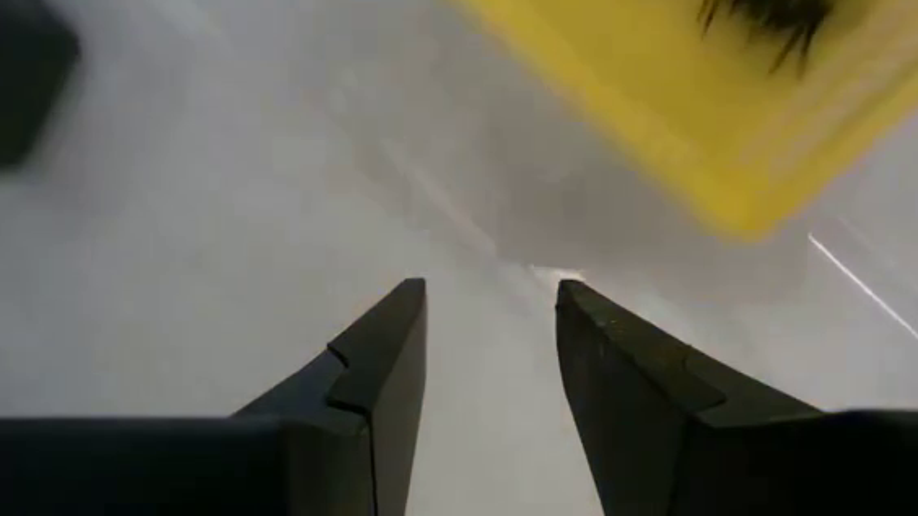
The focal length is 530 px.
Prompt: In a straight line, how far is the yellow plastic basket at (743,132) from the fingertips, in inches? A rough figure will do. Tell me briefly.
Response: The fingertips are 4 in from the yellow plastic basket at (743,132).

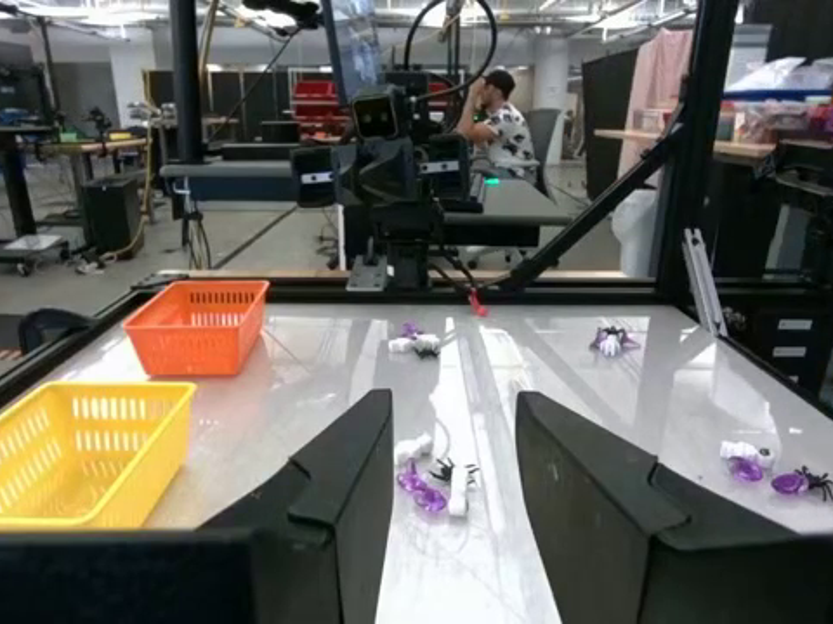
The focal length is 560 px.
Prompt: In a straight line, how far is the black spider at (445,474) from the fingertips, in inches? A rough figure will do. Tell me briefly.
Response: The fingertips are 12 in from the black spider at (445,474).

